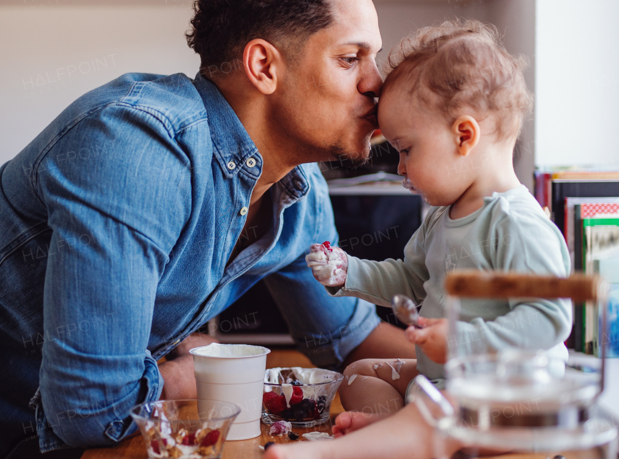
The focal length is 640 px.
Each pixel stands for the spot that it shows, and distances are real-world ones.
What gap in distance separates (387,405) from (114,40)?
186 centimetres

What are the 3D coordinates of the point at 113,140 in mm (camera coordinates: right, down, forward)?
(-255, -116, 833)

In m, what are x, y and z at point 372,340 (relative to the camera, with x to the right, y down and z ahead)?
(0.11, 0.20, 1.18)

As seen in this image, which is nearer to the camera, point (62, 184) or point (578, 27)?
point (62, 184)

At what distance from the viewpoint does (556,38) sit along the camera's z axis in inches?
59.3

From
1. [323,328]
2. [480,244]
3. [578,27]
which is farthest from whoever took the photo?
[578,27]

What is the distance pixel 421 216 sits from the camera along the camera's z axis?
1.75m

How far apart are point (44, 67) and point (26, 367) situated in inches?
61.0

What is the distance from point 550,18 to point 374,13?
652mm

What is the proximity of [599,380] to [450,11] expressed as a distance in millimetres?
1920

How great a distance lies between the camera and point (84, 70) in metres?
2.26

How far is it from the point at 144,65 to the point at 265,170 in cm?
134

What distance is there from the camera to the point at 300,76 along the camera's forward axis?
1031 mm

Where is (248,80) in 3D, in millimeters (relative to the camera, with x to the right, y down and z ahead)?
(-100, -245, 1051)

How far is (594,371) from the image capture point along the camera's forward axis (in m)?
0.78

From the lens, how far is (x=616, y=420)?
80 cm

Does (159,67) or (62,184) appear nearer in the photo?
(62,184)

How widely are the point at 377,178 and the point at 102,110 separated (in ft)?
3.35

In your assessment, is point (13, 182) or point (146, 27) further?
point (146, 27)

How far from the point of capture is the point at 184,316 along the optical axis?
1.03 meters

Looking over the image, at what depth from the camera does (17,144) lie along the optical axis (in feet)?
7.46

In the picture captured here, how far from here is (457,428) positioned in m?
0.48

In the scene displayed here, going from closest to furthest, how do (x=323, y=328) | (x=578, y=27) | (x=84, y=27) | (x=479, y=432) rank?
(x=479, y=432)
(x=323, y=328)
(x=578, y=27)
(x=84, y=27)
